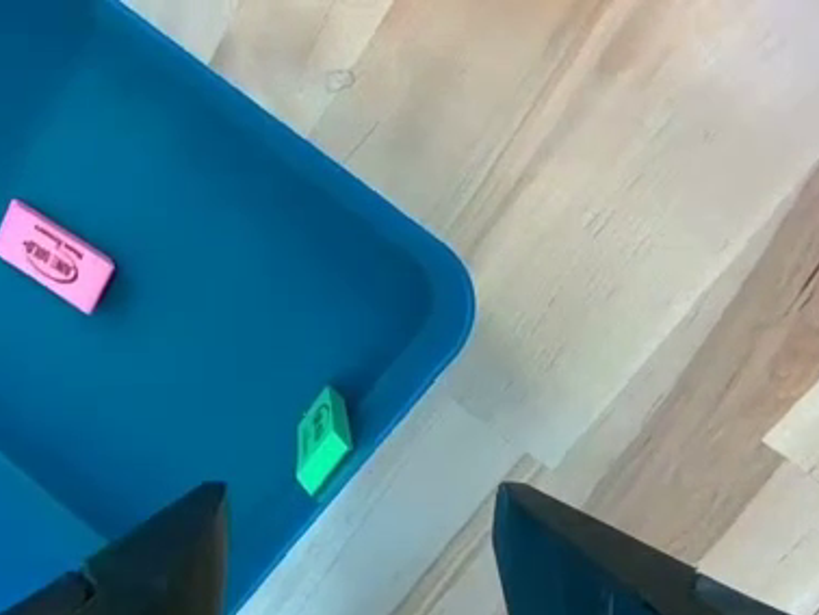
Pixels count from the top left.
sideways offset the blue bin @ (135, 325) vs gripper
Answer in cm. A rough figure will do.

left: 8

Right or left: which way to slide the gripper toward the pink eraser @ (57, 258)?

left

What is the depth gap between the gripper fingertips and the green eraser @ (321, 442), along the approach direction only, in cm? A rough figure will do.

10

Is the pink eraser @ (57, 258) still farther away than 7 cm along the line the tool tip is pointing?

yes

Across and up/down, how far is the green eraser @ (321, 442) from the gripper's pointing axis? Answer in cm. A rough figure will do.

left: 1 and down: 3

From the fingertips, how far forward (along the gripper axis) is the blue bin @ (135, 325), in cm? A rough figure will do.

16

